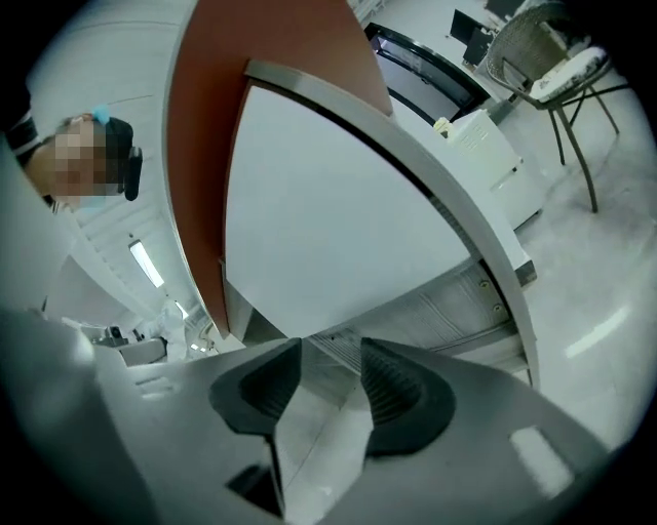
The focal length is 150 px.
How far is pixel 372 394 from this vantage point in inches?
3.12

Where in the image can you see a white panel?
(330, 206)

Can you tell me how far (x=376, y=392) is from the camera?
76 mm
